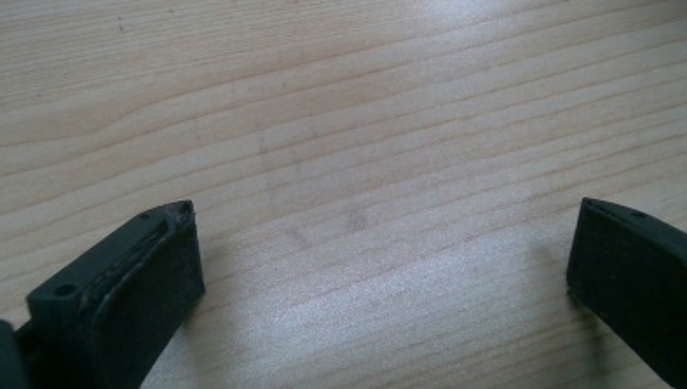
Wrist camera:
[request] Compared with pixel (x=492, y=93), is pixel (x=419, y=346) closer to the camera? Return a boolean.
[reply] True
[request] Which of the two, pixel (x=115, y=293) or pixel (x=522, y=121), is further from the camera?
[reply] Pixel (x=522, y=121)
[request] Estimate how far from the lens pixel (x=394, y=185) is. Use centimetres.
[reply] 11.9 cm
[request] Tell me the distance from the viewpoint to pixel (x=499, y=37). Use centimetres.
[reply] 14.2 cm
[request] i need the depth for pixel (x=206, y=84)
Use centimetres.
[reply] 13.4 cm
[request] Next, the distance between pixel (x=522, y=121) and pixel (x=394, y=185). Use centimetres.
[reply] 5.0 cm
